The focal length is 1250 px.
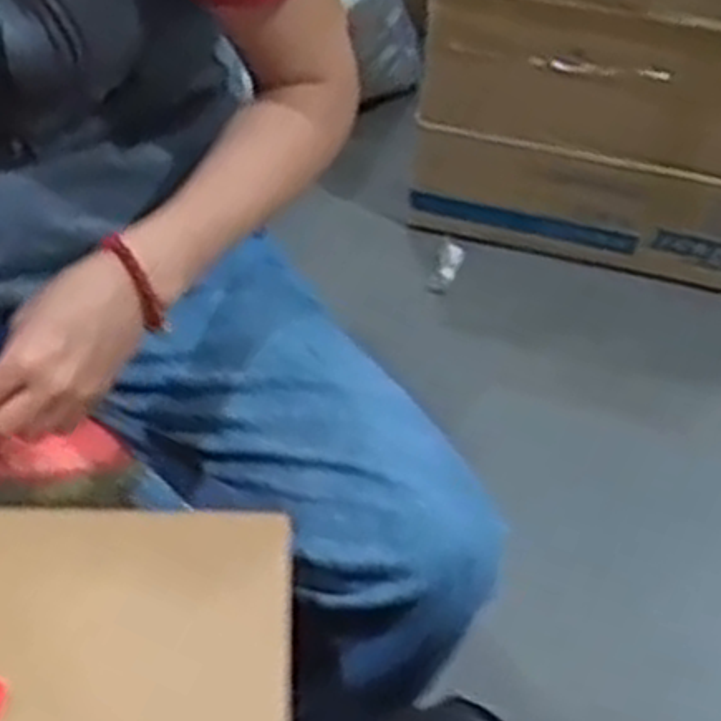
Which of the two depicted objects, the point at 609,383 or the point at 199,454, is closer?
the point at 199,454

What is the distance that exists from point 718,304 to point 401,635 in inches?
34.88

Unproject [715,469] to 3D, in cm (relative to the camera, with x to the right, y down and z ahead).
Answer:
(42.1, 13.0, 148.6)

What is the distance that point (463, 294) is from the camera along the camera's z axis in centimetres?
148.5

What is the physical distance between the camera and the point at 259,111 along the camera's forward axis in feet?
2.535

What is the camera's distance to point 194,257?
2.380ft

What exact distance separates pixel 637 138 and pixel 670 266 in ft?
0.581

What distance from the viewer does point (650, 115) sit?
1376 mm

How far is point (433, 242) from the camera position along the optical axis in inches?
61.10

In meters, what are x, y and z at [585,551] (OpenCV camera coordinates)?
(0.275, 0.232, 1.529)

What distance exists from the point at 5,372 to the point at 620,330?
91.6cm

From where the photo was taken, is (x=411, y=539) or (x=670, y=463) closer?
(x=411, y=539)

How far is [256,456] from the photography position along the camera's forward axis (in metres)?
0.791

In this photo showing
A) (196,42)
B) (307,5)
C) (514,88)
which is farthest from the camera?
(514,88)

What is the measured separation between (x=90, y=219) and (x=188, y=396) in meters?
0.134

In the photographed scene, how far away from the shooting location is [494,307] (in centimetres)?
146.5

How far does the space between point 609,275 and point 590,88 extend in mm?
228

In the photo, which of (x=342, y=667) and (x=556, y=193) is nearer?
(x=342, y=667)

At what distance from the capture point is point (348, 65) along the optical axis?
2.560 ft

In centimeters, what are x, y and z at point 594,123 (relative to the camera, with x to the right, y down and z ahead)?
(26.5, -26.8, 141.4)

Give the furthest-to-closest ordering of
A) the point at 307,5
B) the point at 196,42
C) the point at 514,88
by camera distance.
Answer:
the point at 514,88 → the point at 196,42 → the point at 307,5

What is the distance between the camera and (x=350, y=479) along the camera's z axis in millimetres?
750

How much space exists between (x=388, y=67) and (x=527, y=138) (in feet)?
1.285
